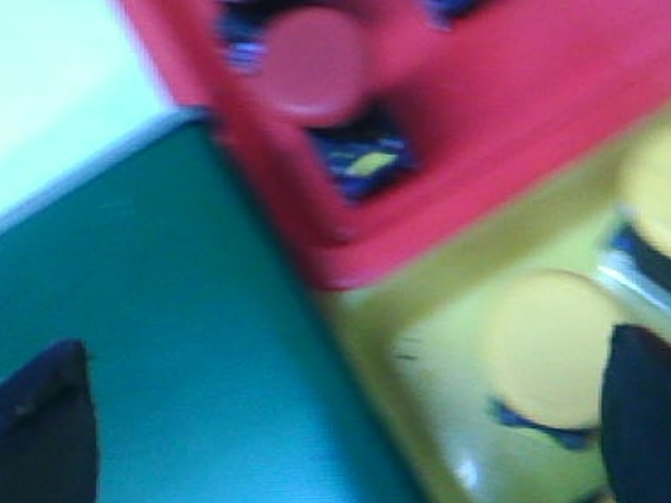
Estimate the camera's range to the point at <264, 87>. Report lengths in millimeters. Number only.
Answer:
255
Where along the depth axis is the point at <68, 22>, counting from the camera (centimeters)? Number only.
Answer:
37.0
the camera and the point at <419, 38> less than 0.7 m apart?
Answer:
yes
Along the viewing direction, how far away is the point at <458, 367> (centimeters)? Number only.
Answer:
30.0
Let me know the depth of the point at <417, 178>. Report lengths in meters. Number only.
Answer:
0.319
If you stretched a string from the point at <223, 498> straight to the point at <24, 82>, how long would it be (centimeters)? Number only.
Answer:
21.4
